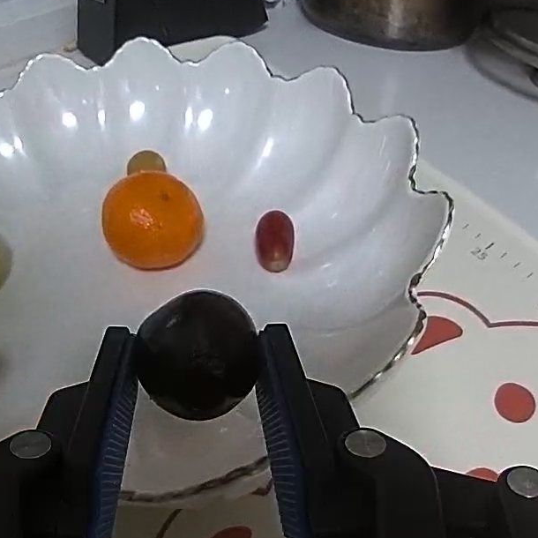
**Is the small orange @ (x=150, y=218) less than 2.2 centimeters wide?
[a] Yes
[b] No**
[b] No

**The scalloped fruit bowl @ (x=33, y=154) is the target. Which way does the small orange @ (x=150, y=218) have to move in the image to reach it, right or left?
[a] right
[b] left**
[b] left

